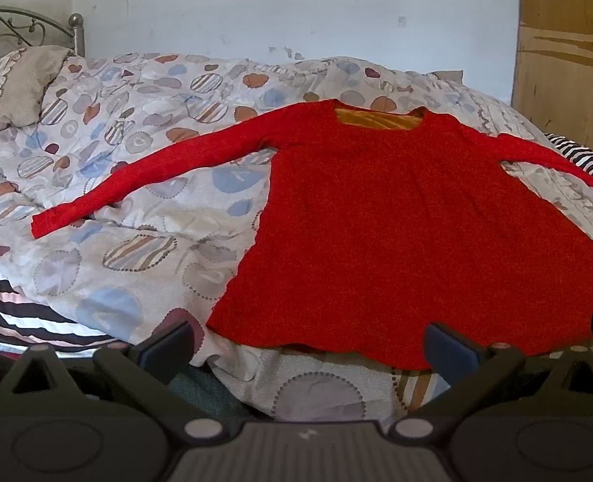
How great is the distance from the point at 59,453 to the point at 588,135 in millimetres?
1479

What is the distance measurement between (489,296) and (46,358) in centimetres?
30.3

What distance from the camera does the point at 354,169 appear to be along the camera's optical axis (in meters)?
0.463

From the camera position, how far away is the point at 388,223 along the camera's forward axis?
1.183ft

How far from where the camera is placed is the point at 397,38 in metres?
1.466

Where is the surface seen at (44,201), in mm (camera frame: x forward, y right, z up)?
(514, -441, 67)

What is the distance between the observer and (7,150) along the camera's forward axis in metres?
0.623

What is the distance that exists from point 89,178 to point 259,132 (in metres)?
0.304

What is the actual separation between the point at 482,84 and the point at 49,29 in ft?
7.365

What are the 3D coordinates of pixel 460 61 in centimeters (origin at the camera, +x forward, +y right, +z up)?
(147.6, 79.9, 88.5)

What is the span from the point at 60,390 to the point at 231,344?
0.220 meters

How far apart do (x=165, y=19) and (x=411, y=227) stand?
1781 millimetres

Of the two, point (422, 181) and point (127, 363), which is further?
point (422, 181)

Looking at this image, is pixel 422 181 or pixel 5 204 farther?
pixel 5 204

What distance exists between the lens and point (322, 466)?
52mm

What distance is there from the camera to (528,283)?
0.888 feet

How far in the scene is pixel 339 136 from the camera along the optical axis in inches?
22.87

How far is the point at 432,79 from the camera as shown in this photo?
94.5 centimetres

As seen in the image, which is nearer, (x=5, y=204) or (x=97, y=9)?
(x=5, y=204)

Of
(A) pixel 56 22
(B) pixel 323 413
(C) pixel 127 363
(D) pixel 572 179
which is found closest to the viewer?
(C) pixel 127 363

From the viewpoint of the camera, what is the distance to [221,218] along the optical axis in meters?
0.427

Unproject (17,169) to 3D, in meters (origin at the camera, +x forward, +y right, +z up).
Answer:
(0.603, -0.616, 0.155)

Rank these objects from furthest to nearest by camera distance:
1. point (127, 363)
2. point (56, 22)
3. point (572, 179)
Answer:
point (56, 22) → point (572, 179) → point (127, 363)
